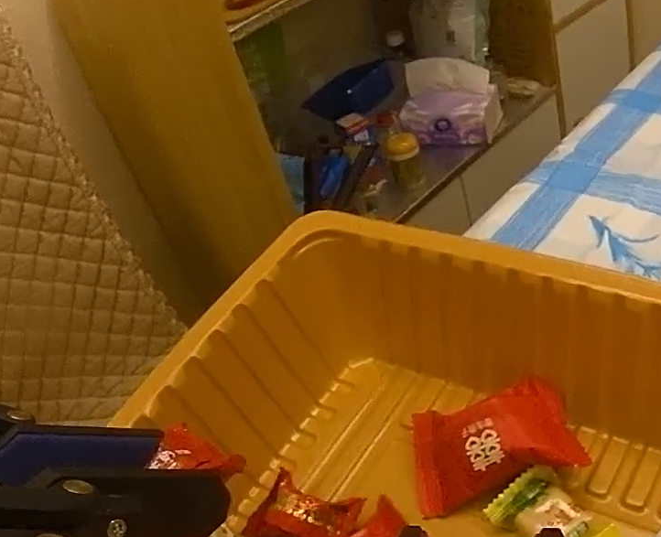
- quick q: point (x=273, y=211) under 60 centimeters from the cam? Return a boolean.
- False
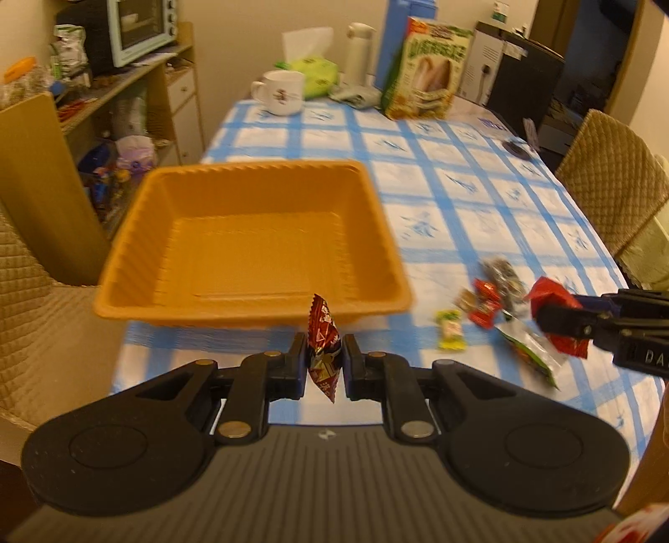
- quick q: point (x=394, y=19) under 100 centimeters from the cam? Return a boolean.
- True
